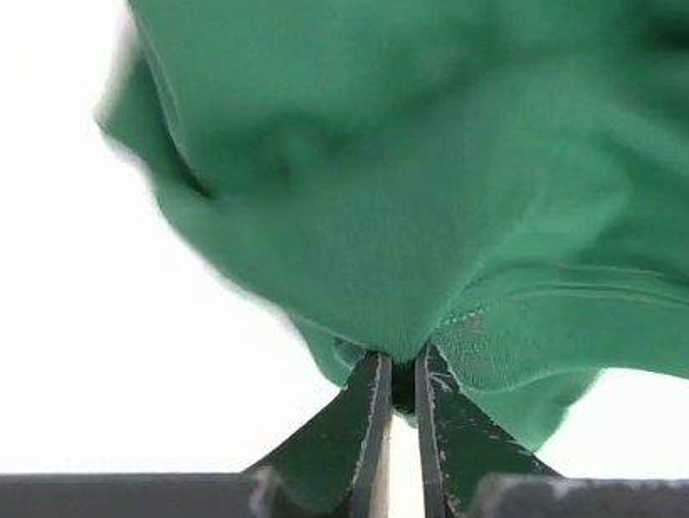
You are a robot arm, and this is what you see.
### From this vantage point, how far off is pixel column 355, row 515 (metres)?
0.06 m

### Guess how far the cloth seen at column 543, row 170 is from the lens. Use metres.
0.18 m

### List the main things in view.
Green fabric, dark gripper jaws, white background

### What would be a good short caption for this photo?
Gripper pinching green fabric

### Tell me how far it is between the cloth seen at column 543, row 170 and pixel column 353, row 439. Use metres.
0.11 m

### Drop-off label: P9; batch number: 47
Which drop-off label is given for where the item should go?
P9

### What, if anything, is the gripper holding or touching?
A piece of green fabric

